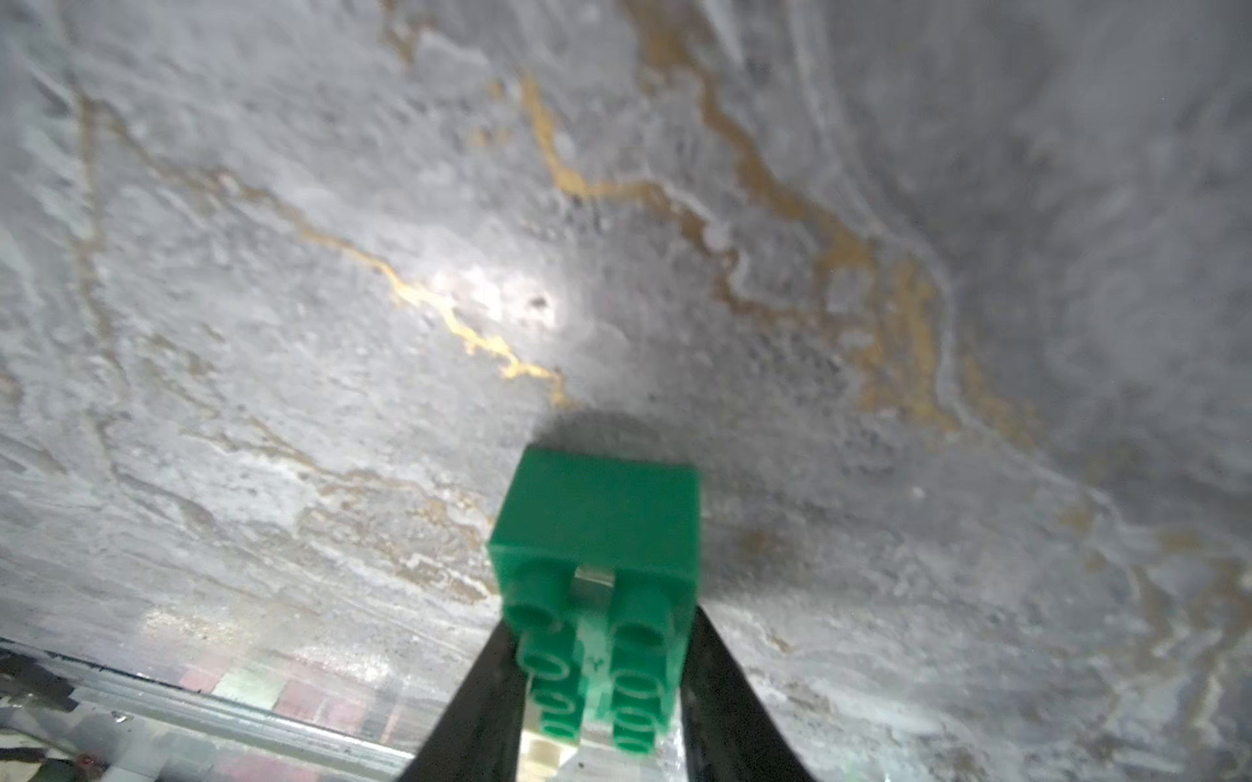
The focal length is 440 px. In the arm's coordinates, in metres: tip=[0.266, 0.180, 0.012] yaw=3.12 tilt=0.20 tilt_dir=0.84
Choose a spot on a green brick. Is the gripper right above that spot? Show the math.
Green brick: pixel (593, 547)
Spot straight below the gripper: (609, 632)
Offset right in the image ≈ -0.002 m
Offset up in the image ≈ 0.038 m
Image right, in the arm's axes = (cos(yaw), sin(yaw)) = (cos(3.12), sin(3.12)) = (-1.000, 0.022)
Image up, in the arm's axes = (-sin(yaw), cos(yaw)) = (-0.022, -1.000)
Move = offset right × image right + offset up × image up = -0.002 × (-1.000, 0.022) + 0.038 × (-0.022, -1.000) = (0.001, -0.038) m
Target = tip + move = (0.266, 0.180) + (0.001, -0.038) = (0.267, 0.142) m
Length of the move = √(0.001² + (-0.038)²) = 0.038 m
Lined up (within 0.02 m)? 0.038 ≥ 0.02, so no
